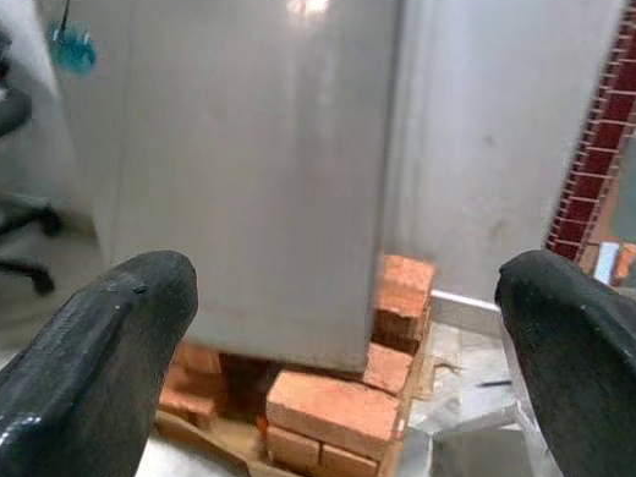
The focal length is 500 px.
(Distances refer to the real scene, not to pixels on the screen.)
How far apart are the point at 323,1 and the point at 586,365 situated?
19.83 inches

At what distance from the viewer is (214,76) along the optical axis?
1.876ft

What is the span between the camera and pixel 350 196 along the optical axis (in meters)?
0.617

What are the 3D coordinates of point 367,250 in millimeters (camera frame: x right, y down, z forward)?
(66, 16, 661)

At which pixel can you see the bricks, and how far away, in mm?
(336, 415), 755 mm

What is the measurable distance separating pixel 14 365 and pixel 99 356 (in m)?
0.011

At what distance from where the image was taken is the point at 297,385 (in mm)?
794

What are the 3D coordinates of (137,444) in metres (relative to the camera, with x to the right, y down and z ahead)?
(-0.028, 0.032, 0.075)

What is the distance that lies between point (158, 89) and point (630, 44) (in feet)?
2.284

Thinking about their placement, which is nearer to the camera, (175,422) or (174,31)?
(174,31)

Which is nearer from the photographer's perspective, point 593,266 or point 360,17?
point 360,17

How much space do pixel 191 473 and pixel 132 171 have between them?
537mm

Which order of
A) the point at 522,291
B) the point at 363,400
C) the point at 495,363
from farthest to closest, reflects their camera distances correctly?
the point at 495,363, the point at 363,400, the point at 522,291

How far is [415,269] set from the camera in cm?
101.1

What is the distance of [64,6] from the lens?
1.861 ft

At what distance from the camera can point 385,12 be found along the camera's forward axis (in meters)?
0.499

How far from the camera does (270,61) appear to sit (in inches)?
21.63

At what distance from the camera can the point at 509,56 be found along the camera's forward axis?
2.755 ft
